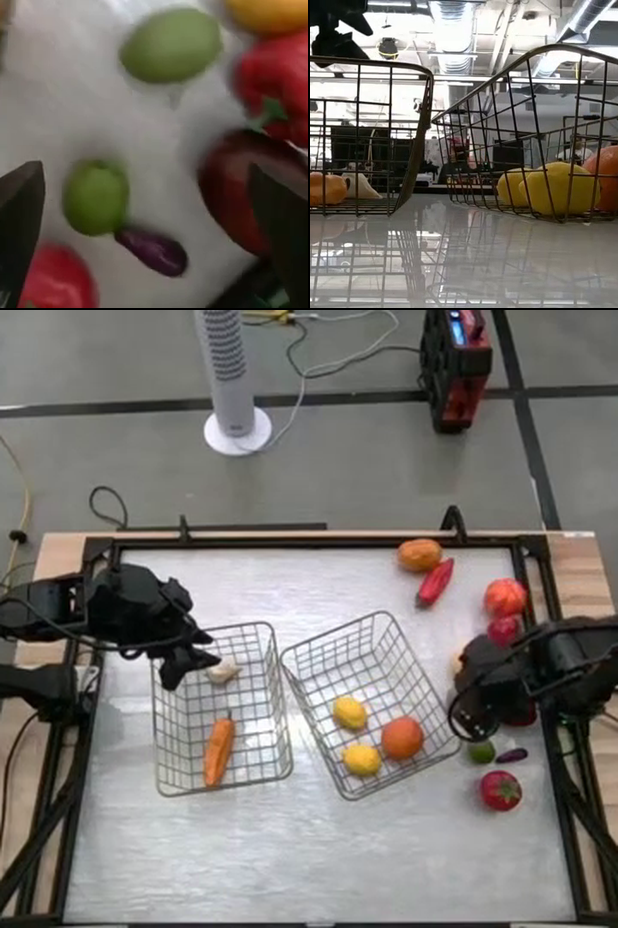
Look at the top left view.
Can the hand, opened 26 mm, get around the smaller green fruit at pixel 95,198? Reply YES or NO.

NO

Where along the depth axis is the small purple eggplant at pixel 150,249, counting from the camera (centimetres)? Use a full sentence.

Along the camera's viewing axis, the small purple eggplant at pixel 150,249 is 24.9 cm out.

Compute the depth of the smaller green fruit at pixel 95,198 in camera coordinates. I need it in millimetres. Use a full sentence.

In camera coordinates, the smaller green fruit at pixel 95,198 has a depth of 222 mm.

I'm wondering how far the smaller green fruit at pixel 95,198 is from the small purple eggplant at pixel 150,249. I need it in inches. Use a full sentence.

Taking depth into account, the small purple eggplant at pixel 150,249 and the smaller green fruit at pixel 95,198 are 2.4 in apart.

